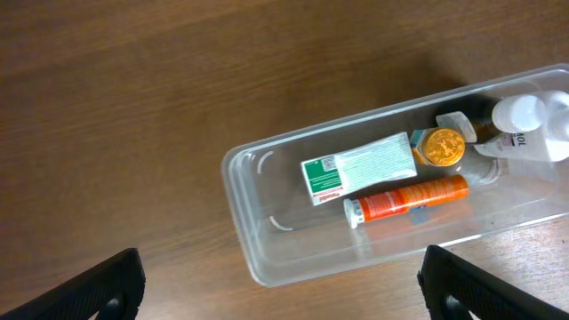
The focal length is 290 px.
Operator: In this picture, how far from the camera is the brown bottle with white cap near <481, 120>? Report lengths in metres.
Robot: 0.265 metres
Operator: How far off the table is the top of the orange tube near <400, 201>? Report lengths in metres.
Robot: 0.035 metres
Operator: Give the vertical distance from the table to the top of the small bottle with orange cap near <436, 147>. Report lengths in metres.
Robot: 0.058 metres
